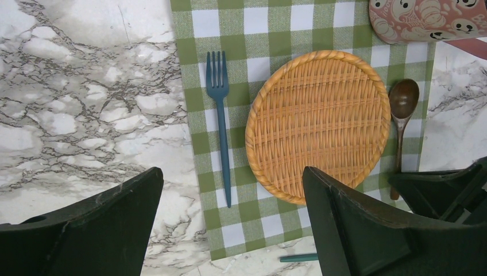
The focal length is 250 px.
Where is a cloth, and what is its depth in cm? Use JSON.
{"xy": [266, 31], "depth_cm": 25.4}
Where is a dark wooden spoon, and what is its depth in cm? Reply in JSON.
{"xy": [405, 92], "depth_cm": 30.1}
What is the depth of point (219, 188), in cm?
29.4
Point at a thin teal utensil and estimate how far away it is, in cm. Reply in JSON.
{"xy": [217, 77], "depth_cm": 25.6}
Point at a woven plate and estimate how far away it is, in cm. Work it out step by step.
Pixel: (319, 123)
Edges: (246, 148), (388, 101)
Span in pixels = √((388 - 246)² + (148 - 101)²) = 150 px
Physical span ≈ 17.5 cm
Distance = focal length × physical span / span in pixels = 250 × 17.5 / 150 = 29.2 cm
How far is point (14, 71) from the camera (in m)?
0.219
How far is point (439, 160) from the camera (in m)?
0.367
